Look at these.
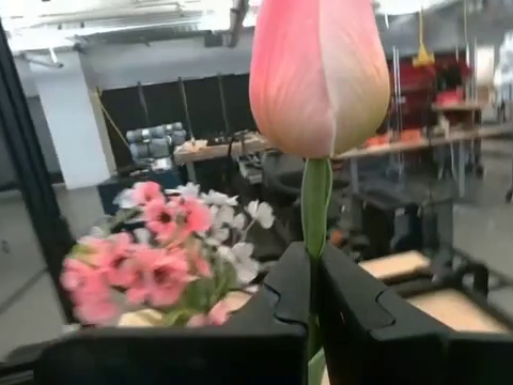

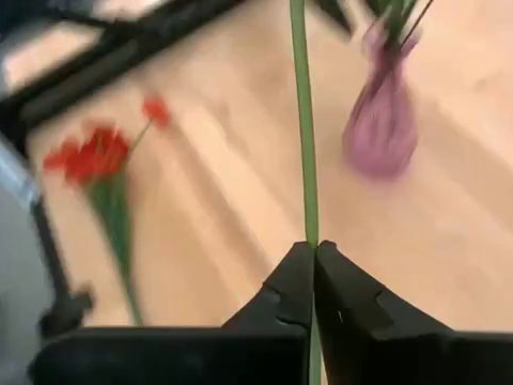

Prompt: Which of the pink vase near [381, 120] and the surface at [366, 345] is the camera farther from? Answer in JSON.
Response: {"value": "pink vase near [381, 120]"}

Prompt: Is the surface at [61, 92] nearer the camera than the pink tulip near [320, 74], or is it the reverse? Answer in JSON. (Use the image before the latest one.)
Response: {"value": "pink tulip near [320, 74]"}

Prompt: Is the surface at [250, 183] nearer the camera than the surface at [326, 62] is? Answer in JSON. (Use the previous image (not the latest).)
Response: {"value": false}

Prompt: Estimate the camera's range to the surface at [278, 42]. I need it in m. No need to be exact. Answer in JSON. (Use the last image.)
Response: {"value_m": 0.5}

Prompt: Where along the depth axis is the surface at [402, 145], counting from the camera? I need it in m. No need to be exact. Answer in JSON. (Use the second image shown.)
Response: {"value_m": 0.3}

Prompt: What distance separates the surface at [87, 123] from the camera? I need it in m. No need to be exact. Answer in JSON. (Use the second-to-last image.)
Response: {"value_m": 4.7}

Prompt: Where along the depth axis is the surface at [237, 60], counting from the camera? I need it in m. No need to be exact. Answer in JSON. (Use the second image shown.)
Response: {"value_m": 0.5}

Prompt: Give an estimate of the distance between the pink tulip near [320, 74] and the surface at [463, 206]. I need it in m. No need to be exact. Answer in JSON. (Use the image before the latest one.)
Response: {"value_m": 3.7}

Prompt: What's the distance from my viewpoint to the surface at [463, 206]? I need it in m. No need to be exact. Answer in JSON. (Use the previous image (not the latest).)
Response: {"value_m": 3.2}

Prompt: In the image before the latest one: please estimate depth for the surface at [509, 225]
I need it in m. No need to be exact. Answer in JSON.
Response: {"value_m": 2.7}

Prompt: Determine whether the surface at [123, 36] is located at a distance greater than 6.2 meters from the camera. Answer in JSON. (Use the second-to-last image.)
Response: {"value": false}

